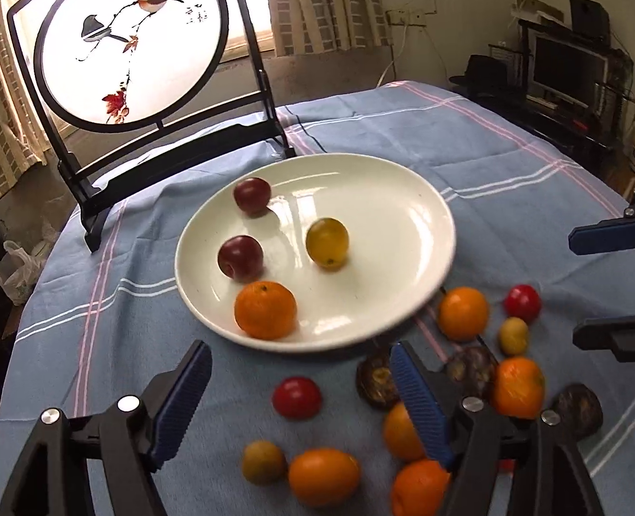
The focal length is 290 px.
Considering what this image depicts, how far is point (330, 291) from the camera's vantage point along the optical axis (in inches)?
9.21

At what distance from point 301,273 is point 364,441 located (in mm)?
146

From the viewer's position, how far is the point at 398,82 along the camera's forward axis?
0.682m

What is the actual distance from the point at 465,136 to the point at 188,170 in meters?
0.480

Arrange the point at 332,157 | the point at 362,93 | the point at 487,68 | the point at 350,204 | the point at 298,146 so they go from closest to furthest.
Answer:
the point at 350,204
the point at 332,157
the point at 298,146
the point at 362,93
the point at 487,68

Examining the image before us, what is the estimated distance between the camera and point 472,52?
102.5 centimetres

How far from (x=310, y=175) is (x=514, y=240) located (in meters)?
0.243

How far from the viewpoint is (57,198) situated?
2.801ft

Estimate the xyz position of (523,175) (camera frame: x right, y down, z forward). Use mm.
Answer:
(292, -119, 328)

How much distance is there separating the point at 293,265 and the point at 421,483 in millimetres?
201

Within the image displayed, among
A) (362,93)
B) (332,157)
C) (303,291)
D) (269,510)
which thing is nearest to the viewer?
(269,510)

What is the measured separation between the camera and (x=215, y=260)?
0.906ft

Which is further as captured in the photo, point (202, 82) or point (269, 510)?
point (202, 82)

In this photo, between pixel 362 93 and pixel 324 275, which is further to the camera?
pixel 362 93

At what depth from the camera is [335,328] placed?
8.19 inches

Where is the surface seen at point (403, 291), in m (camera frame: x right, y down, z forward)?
(0.067, 0.025, 0.220)

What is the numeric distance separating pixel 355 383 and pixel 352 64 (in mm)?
1195

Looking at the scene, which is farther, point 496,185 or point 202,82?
point 202,82

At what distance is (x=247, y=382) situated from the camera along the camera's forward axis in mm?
190

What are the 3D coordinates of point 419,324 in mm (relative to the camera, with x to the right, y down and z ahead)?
(77, 50, 208)

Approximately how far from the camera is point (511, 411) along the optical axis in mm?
126

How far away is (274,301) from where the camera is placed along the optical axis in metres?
0.191

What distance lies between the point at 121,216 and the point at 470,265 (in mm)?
484
